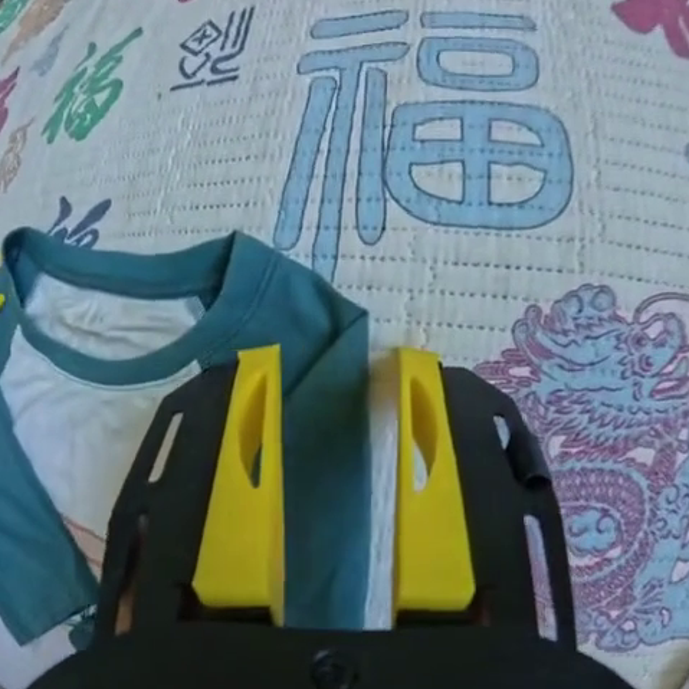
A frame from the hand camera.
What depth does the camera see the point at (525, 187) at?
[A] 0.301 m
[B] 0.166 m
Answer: B
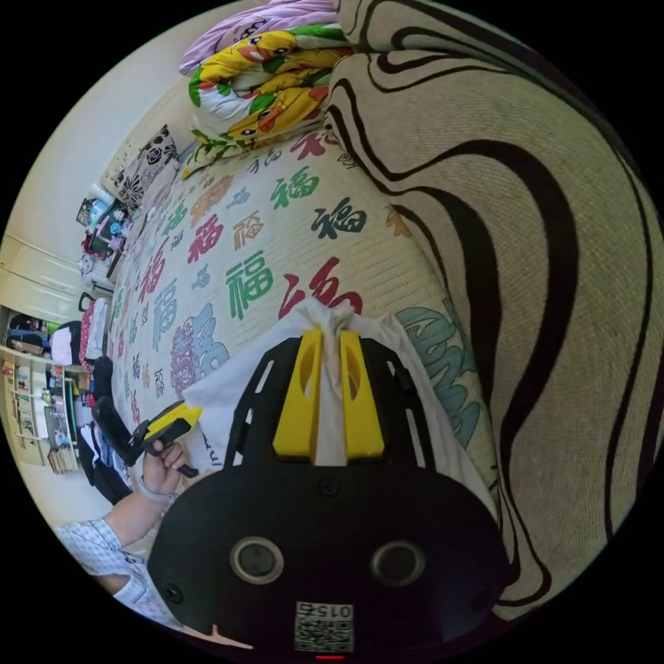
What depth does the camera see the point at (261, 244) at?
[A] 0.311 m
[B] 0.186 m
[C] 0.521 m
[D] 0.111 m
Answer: A
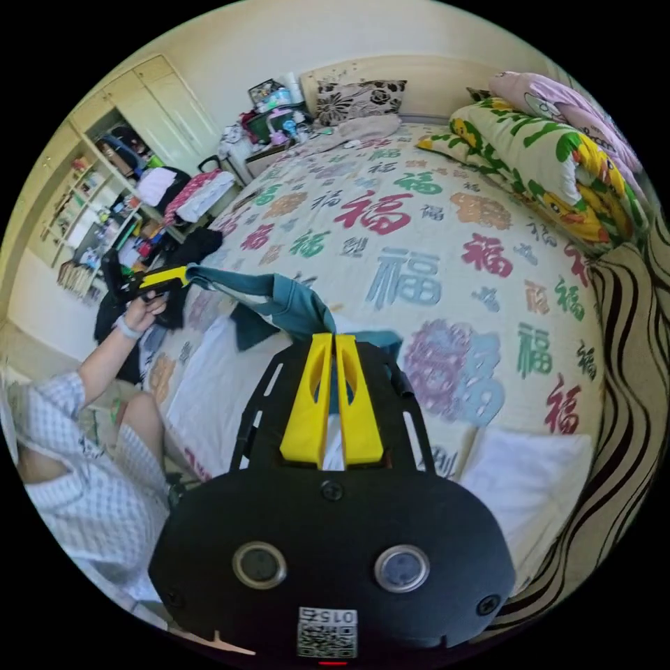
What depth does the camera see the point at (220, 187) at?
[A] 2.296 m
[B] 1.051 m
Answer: B
